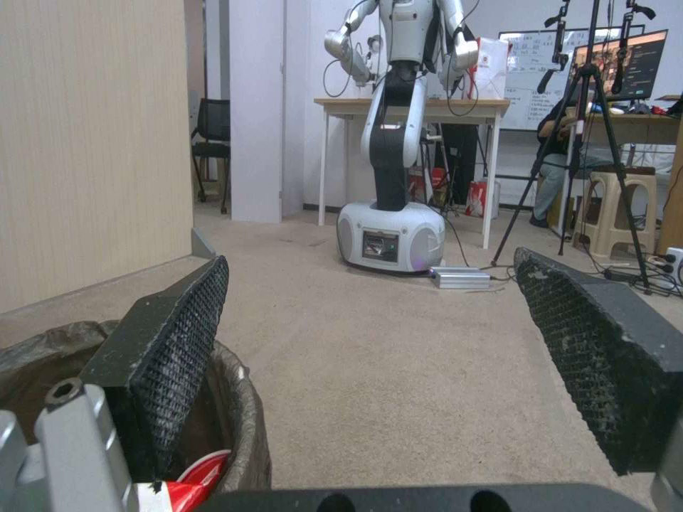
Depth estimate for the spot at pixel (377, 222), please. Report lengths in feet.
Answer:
4.7
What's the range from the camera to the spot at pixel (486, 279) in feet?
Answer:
4.7
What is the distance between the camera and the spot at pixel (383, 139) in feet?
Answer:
4.7
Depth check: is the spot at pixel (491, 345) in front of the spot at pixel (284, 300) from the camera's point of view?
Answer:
yes
